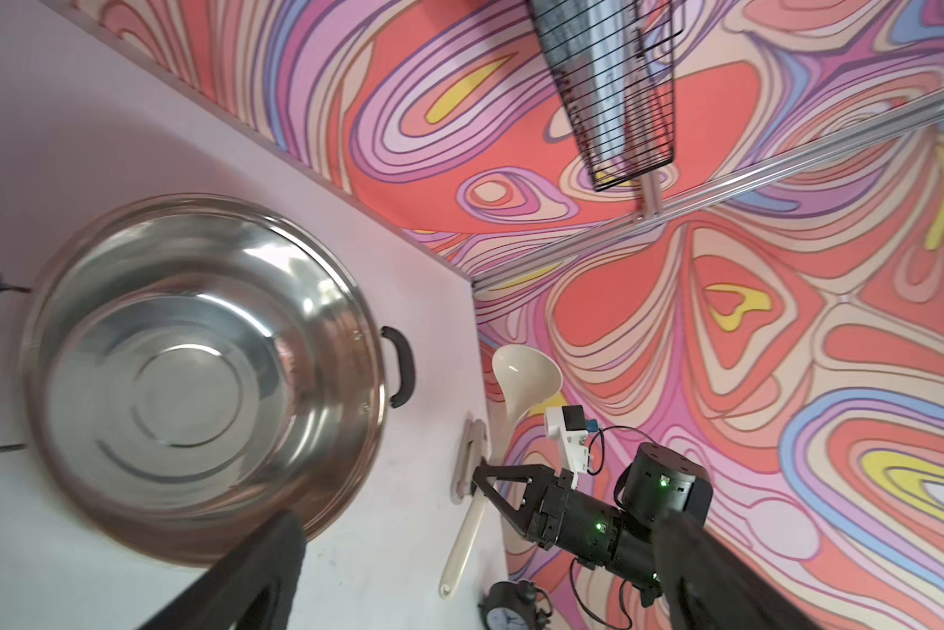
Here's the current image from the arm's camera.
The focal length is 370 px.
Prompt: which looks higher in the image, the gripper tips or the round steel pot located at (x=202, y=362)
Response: The round steel pot located at (x=202, y=362)

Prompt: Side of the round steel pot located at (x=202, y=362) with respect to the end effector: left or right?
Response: Left

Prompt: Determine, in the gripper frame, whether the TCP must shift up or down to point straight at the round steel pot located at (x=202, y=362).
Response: Down

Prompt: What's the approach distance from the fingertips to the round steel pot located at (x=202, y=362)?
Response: 23.9 centimeters

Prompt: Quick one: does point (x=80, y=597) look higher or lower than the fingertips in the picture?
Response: Lower

